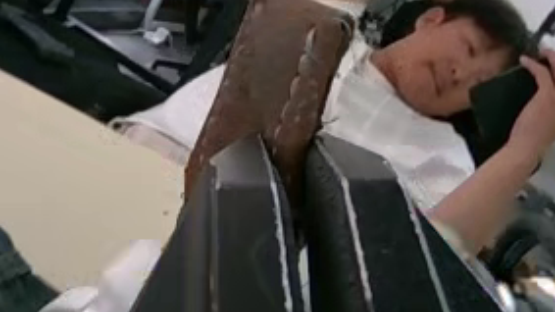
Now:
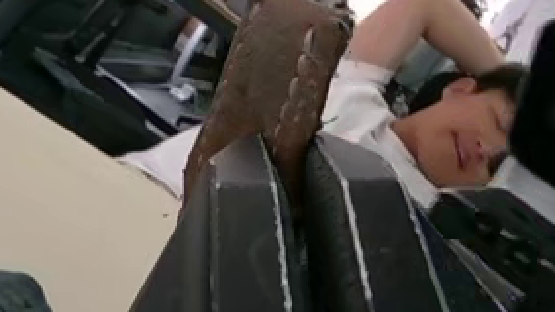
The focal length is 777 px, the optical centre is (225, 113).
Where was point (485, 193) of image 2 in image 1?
moved
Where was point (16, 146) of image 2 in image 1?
out of view
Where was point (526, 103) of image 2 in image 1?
moved
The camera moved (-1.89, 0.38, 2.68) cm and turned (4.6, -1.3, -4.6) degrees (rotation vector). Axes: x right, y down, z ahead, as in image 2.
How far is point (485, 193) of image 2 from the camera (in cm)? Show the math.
In image 1: it moved, so can't triangulate
Estimated depth ≈ 19.5 cm
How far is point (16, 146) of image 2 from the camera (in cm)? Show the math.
In image 1: out of view, so can't triangulate
Estimated depth ≈ 52.5 cm
